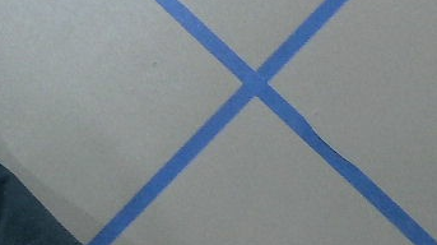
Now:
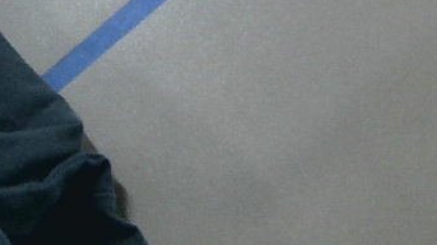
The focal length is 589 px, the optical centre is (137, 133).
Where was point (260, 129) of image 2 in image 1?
out of view
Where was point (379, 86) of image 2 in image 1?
out of view
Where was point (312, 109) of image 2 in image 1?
out of view
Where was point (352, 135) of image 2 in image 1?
out of view
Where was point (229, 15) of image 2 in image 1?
[203, 201]
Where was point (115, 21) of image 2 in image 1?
[129, 206]
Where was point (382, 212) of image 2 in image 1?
out of view
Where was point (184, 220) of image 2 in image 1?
out of view
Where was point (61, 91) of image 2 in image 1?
out of view
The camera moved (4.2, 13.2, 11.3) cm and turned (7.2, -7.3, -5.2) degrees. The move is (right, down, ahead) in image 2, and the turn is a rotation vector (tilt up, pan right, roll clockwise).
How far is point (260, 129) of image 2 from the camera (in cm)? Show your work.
In image 1: out of view, so can't triangulate
Estimated depth ≈ 20.6 cm
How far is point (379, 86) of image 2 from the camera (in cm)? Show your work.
In image 1: out of view, so can't triangulate
Estimated depth ≈ 20.1 cm
